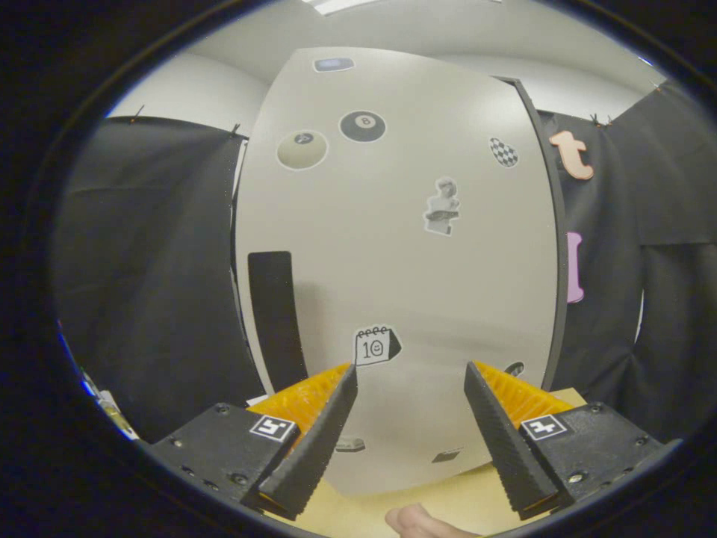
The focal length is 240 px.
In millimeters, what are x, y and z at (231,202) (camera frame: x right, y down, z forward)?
(-616, -350, 982)

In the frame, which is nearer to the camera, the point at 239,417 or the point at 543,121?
the point at 239,417

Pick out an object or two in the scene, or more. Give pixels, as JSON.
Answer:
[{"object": "shoe cabinet door", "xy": [397, 246]}, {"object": "tall black handle", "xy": [275, 317]}, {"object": "light wooden floor", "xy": [457, 501]}]

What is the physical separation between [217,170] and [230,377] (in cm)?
106.4

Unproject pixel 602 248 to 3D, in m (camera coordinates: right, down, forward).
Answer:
(0.835, -0.091, 0.504)

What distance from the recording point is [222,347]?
875mm

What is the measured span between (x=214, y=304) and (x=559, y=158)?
1.516 m

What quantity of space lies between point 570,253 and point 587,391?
0.696 m

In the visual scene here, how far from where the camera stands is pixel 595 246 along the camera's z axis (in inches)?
20.45

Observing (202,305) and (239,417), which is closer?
(239,417)

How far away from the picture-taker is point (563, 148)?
52.9 centimetres

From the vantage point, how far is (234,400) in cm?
83.2

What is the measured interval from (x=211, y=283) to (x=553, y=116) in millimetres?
1631

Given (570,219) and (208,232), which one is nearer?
(570,219)

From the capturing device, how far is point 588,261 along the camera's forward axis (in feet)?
1.773

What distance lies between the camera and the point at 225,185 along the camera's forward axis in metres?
0.941

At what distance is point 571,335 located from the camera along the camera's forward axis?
22.67 inches

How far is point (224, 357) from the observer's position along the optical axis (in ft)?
2.837
